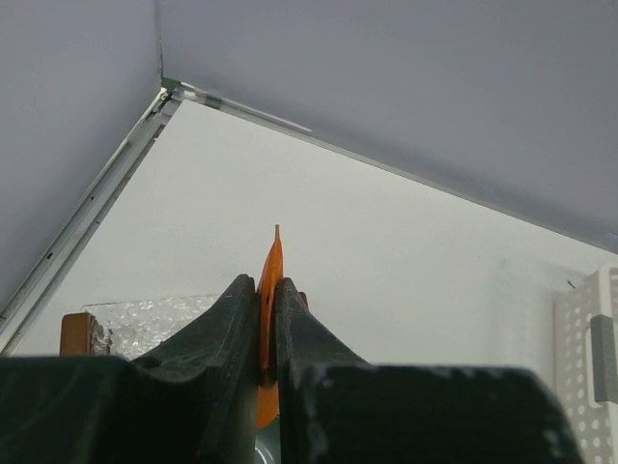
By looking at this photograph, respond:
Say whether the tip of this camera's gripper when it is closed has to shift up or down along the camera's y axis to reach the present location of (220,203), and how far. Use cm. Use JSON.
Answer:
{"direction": "up", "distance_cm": 5.0}

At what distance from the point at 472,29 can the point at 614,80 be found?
0.14m

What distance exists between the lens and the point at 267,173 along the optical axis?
1.659ft

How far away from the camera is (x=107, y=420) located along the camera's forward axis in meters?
0.03

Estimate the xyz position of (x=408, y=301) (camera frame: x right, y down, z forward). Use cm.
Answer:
(10.7, 7.5, 45.9)

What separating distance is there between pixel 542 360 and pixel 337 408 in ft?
1.65

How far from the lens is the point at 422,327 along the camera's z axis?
0.45 m

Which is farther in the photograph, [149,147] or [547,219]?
[547,219]

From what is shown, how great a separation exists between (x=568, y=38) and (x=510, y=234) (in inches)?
9.02

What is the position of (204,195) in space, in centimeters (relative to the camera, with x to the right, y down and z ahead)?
(-12.0, -4.1, 47.1)

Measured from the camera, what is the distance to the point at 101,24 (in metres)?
0.40

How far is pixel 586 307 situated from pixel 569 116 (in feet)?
0.64

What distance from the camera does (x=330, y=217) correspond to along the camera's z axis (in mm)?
493

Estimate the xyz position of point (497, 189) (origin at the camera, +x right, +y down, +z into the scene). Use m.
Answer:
(0.244, -0.054, 0.560)

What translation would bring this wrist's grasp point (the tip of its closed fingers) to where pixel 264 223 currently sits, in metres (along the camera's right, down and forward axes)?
(-0.036, -0.027, 0.320)

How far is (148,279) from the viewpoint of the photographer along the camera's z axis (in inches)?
16.08

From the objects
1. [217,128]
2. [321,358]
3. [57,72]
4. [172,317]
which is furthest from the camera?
[217,128]

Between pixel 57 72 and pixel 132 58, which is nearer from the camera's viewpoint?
pixel 57 72

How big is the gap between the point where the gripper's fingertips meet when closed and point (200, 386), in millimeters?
104

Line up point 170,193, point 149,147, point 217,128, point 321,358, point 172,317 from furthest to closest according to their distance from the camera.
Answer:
1. point 217,128
2. point 149,147
3. point 170,193
4. point 172,317
5. point 321,358

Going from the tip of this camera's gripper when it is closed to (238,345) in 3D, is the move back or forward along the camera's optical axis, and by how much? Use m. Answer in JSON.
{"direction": "back", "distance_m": 0.064}

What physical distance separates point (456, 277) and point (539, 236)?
0.14 meters

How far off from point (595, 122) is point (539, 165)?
0.252 feet

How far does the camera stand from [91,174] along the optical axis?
0.48m

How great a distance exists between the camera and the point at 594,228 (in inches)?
22.29

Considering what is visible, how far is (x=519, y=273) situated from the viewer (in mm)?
508

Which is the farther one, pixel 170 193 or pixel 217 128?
pixel 217 128
